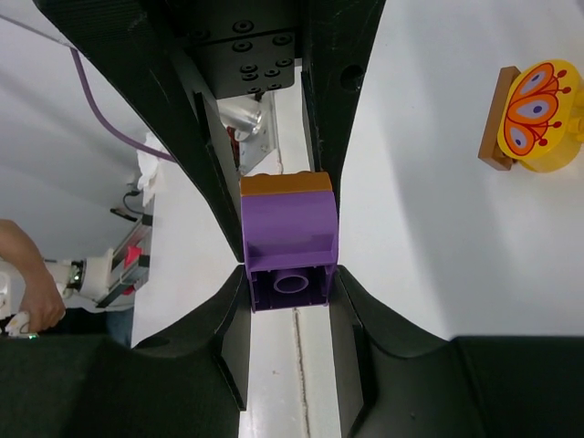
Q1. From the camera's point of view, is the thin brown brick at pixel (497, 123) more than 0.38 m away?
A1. No.

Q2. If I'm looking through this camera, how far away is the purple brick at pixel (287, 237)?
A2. 11.7 cm.

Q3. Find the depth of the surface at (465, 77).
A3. 29.5 cm.

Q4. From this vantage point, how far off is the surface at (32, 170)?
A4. 123.2 cm.

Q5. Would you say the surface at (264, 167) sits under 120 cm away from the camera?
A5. Yes.

